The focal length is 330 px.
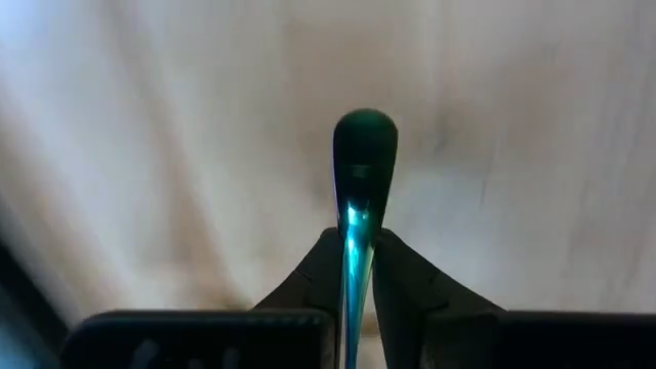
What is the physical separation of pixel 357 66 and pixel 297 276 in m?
0.06

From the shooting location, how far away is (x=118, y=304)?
16.0 centimetres

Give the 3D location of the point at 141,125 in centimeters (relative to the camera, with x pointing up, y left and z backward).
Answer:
(2.1, 6.4, -11.3)

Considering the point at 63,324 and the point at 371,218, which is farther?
the point at 63,324

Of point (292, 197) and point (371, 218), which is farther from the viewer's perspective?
point (292, 197)

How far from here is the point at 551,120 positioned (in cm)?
9.5

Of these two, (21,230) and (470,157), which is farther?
(21,230)

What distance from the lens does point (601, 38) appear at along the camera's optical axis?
8.4 centimetres

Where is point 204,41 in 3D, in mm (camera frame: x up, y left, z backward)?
(43, 37, -98)

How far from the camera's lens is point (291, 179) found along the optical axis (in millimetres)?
115

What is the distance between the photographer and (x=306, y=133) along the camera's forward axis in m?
0.11

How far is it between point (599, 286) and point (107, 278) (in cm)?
20.3

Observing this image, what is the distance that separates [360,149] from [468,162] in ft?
0.15

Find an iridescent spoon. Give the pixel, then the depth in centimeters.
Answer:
(358, 179), 8.1 centimeters

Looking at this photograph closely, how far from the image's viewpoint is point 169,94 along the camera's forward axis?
107 millimetres

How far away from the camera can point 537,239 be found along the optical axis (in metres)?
0.11

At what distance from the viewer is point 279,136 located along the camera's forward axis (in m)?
0.11

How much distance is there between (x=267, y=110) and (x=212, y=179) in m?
0.03
